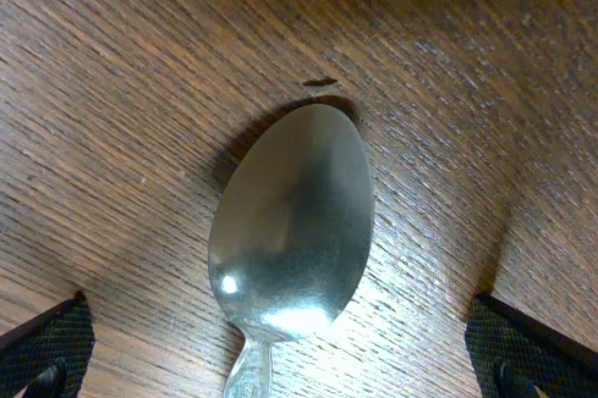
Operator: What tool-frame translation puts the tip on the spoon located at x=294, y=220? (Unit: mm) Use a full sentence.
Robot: In the tool frame, the spoon located at x=294, y=220 is offset from the fingertips by 3 millimetres to the right, 37 millimetres up and 14 millimetres back.
